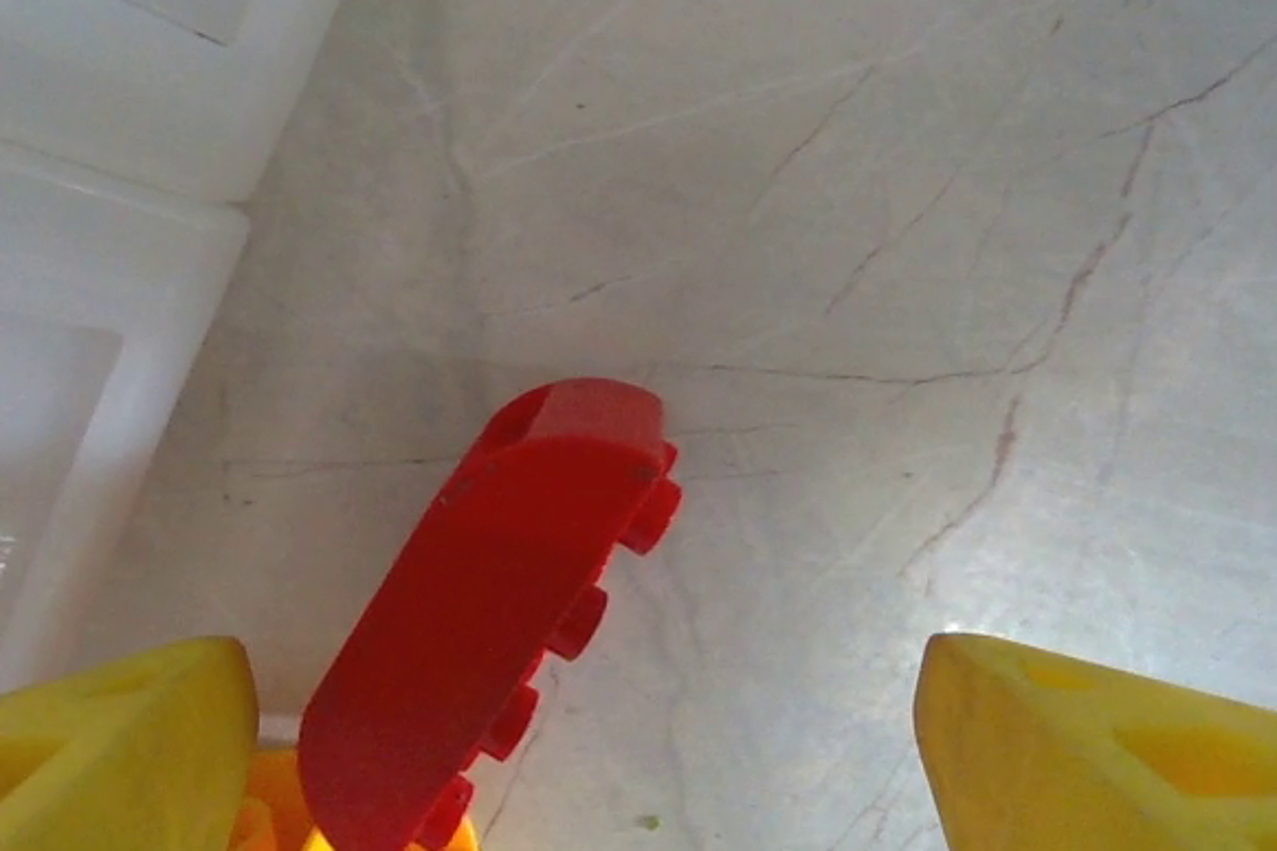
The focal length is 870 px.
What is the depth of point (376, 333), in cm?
12.3
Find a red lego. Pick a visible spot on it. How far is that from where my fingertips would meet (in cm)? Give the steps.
Where the fingertips would meet: pixel (583, 683), depth ≈ 9.3 cm
Red lego: pixel (489, 590), depth ≈ 9.5 cm
Ahead = object depth - fingertip depth = 9.5 - 9.3 = 0.2 cm
Right of the fingertips ≈ -1.0 cm
Down from the fingertips ≈ -1.0 cm
Total distance = sqrt(ahead^2 + right^2 + down^2) = sqrt(0.2^2 + (-1.0)^2 + (-1.0)^2) = 1.4 cm
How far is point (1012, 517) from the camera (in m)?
0.120
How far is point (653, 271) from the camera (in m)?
0.118
